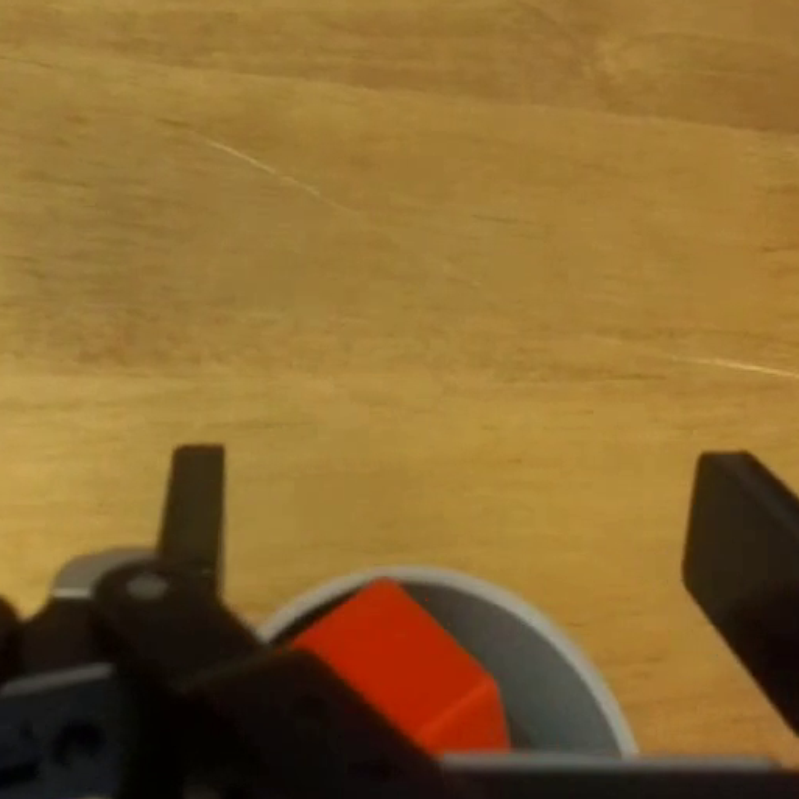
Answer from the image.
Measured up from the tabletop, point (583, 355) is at 0 mm.
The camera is 231 mm above the tabletop.
